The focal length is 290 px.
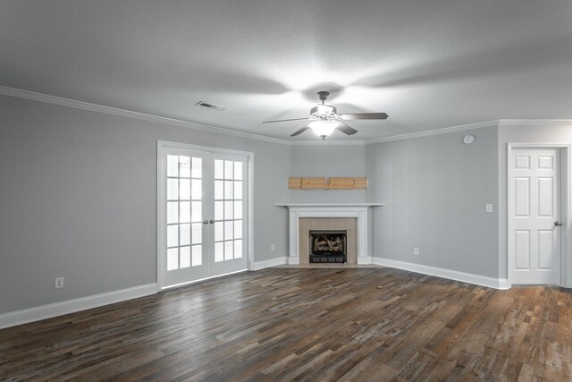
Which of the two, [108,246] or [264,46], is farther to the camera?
[108,246]

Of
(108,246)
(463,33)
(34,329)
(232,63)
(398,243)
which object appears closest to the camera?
(463,33)

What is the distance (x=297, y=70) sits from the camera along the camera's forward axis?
8.07 ft

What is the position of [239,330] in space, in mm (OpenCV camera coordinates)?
(-455, 1380, 2906)

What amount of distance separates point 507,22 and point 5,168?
440 centimetres

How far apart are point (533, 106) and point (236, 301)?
4.31 metres

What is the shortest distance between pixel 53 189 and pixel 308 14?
3.27 metres

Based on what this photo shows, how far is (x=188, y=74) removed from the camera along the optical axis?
2588 millimetres

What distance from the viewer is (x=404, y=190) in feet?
17.3

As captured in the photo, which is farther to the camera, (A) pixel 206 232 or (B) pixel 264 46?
(A) pixel 206 232

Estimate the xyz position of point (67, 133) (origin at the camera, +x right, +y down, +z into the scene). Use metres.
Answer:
(-2.49, -0.65, 3.34)

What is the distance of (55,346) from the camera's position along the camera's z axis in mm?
2617

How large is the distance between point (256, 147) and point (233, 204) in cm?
110

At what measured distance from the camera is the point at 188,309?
11.4 feet

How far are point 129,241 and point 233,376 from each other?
242 centimetres

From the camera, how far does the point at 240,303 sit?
11.9ft

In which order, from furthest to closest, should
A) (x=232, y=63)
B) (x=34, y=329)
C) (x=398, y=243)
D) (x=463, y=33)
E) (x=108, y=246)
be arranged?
1. (x=398, y=243)
2. (x=108, y=246)
3. (x=34, y=329)
4. (x=232, y=63)
5. (x=463, y=33)

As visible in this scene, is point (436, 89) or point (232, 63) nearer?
point (232, 63)

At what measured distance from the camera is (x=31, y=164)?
3.11 m

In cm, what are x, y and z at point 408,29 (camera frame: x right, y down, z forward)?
(78, -102, 185)

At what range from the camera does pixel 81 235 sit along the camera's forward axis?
11.3 feet

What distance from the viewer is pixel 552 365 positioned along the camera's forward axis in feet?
7.64

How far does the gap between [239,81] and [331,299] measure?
9.21ft
